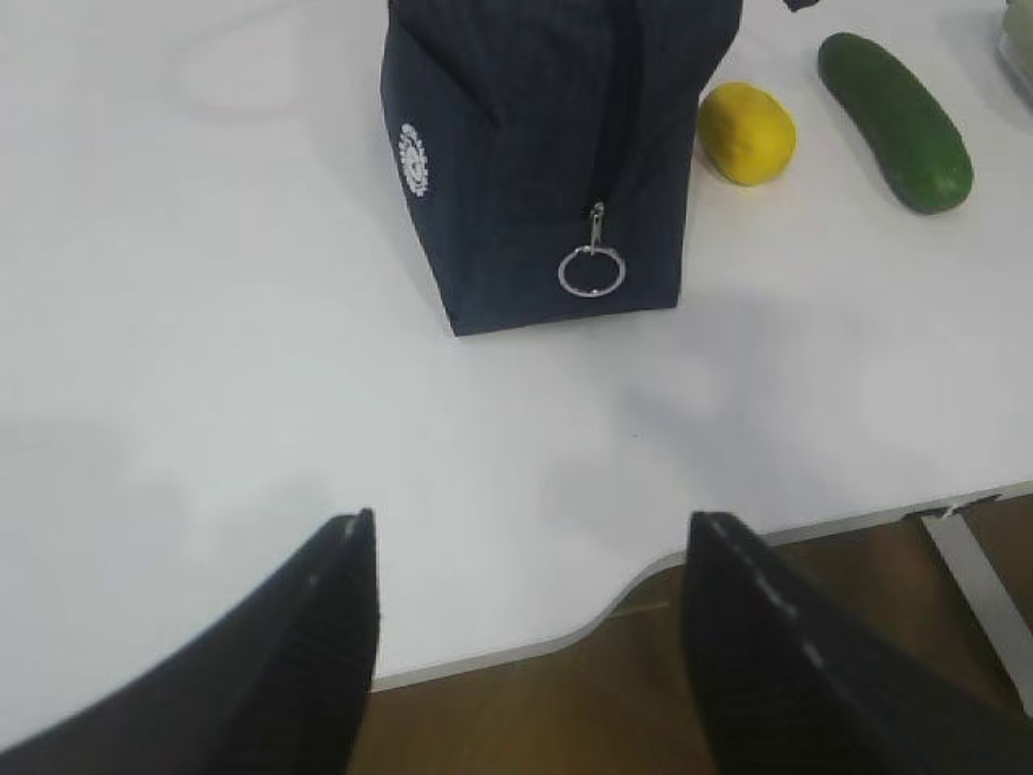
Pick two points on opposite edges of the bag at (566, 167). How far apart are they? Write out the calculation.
Actual span: about 13.3 cm
Endpoints: (399, 167), (688, 167)
Apparent span = 688 - 399 = 289 px
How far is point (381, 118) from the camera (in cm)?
47.3
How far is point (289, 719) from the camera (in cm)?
9.3
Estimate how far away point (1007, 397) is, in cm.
37.3
